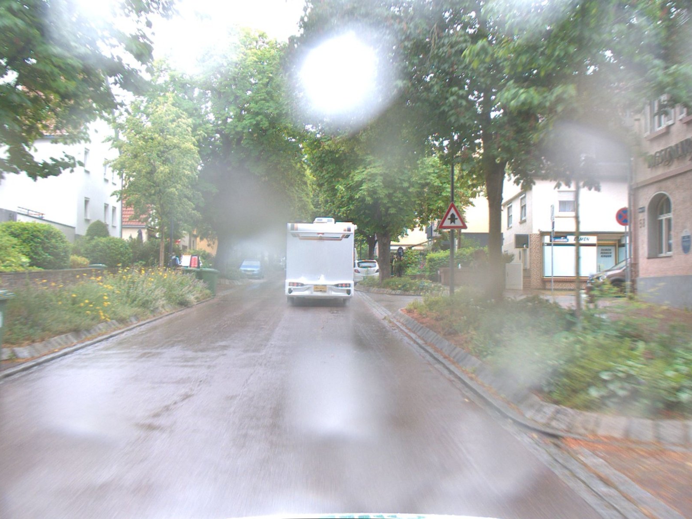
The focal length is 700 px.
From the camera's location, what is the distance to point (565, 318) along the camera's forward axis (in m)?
11.4

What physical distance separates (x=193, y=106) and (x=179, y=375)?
90.1ft

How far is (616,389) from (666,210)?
15961 mm

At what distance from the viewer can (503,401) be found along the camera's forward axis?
24.6 feet

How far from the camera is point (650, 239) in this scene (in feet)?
68.4

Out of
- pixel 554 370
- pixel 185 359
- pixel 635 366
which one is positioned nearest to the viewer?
pixel 635 366

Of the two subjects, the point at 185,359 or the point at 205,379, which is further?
the point at 185,359

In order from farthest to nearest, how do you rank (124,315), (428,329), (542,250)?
(542,250) → (124,315) → (428,329)

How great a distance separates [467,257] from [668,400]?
3733 cm

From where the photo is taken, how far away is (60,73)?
1211 centimetres

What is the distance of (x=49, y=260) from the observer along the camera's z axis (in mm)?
24331

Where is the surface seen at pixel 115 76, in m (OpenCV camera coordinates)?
(-3.97, -3.00, 11.95)

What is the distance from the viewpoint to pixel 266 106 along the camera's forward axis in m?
35.0

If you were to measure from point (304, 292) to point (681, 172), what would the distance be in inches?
448

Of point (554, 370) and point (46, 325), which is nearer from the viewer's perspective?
point (554, 370)

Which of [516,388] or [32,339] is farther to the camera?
[32,339]

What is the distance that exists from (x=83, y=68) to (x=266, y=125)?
24.1 metres

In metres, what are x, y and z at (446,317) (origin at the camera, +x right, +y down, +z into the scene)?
(2.07, 1.14, 14.45)

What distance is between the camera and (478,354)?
10092mm

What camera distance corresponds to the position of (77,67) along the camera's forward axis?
35.1 feet

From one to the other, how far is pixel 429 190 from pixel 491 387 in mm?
24753

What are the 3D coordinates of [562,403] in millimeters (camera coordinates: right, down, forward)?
(2042, 1294, 6612)

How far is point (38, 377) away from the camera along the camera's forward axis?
9116 millimetres
